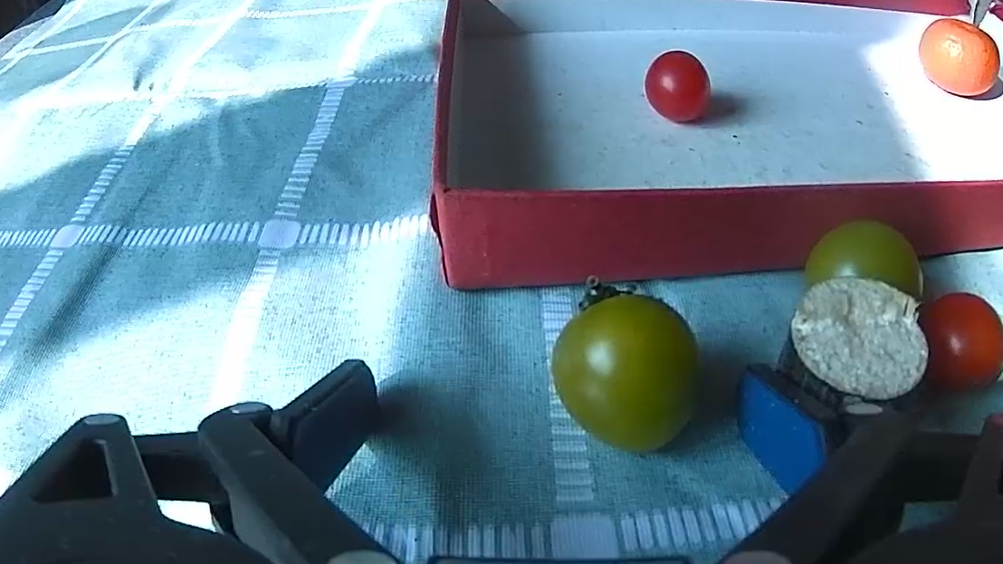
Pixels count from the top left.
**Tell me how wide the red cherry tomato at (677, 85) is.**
I'd estimate 2.5 cm.

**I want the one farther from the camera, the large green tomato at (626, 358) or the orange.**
The farther one is the orange.

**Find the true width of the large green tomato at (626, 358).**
3.3 cm, roughly.

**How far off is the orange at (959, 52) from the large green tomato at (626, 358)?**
Looks like 26.1 cm.

